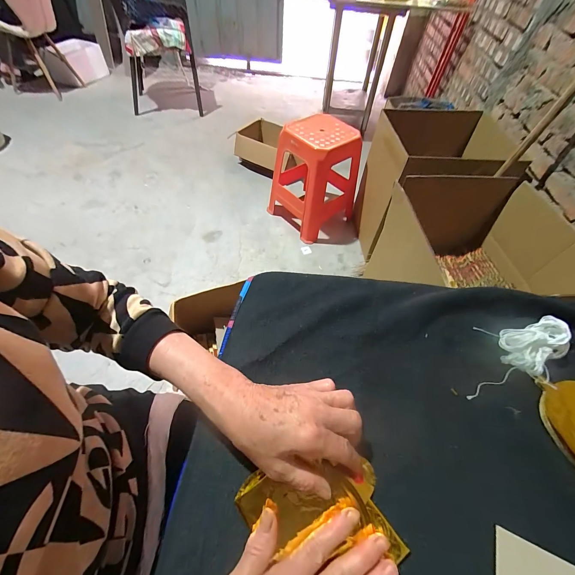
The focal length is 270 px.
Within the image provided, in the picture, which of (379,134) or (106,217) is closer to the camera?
(379,134)

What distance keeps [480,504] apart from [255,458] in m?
0.24

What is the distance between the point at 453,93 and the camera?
4.937ft

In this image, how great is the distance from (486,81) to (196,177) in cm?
157.0

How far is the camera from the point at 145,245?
1.38 m

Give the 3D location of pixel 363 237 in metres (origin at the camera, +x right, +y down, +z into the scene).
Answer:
(0.401, -0.265, 1.433)

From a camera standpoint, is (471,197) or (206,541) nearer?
(206,541)

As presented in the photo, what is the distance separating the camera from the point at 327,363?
35.2 centimetres

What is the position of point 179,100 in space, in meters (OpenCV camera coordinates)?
(-0.930, -1.617, 2.331)

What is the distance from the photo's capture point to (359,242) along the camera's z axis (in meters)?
1.45

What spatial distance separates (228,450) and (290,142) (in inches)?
47.86

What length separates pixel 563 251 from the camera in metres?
0.80

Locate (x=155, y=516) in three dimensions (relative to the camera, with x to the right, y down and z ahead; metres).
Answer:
(-0.168, 0.292, 0.344)

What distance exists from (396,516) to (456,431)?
115mm

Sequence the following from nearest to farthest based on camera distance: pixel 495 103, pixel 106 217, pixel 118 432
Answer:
pixel 118 432, pixel 495 103, pixel 106 217

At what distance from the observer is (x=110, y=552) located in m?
0.27

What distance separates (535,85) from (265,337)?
137.8 centimetres

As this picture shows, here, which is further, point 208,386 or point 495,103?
point 495,103

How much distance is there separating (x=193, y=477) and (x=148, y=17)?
240.8 cm

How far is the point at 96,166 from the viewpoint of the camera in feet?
5.73

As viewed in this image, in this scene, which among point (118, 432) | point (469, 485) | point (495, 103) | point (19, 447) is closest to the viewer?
point (19, 447)

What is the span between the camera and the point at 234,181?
69.97 inches

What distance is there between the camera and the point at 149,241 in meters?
1.40
